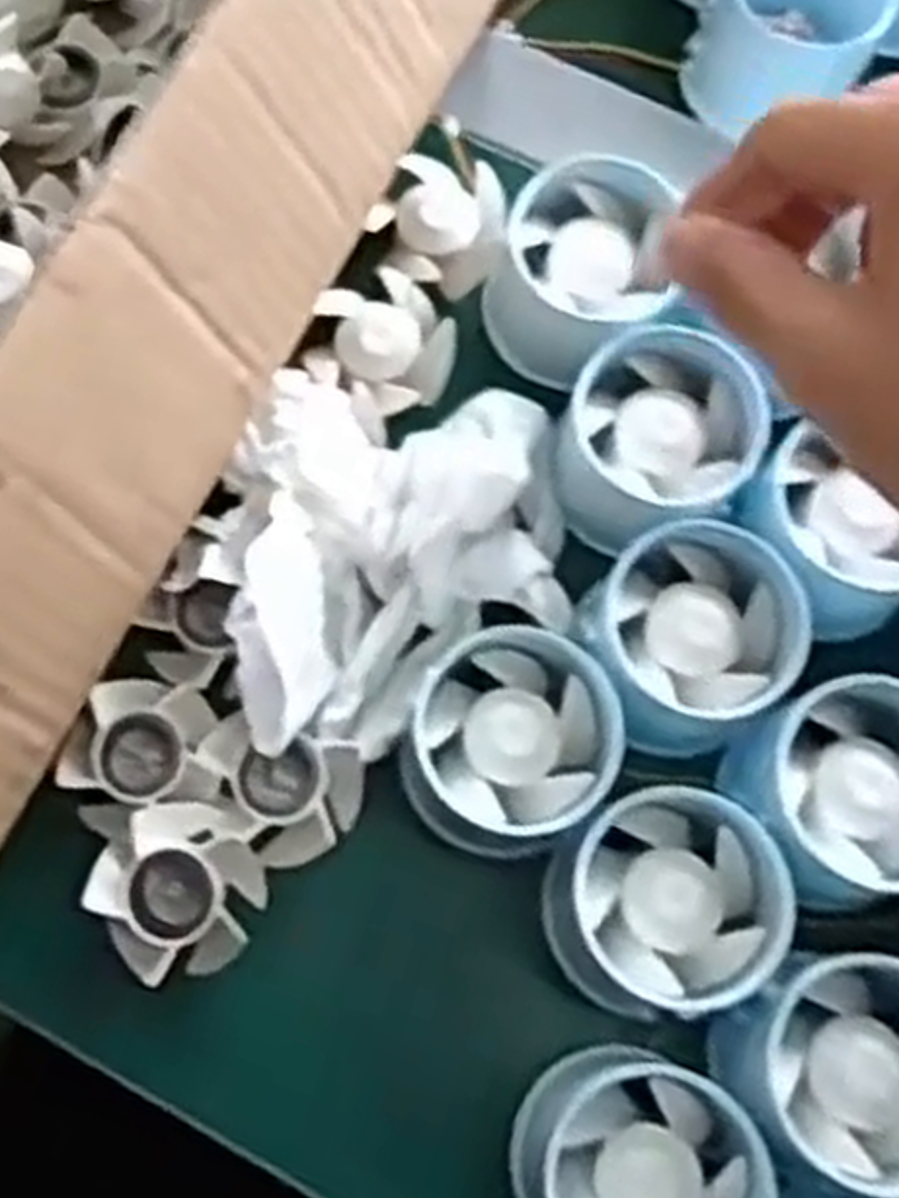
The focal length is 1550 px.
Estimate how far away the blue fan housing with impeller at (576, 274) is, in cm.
46.4
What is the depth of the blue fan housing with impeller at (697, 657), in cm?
41.3
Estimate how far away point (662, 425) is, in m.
0.412
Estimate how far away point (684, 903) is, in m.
0.368
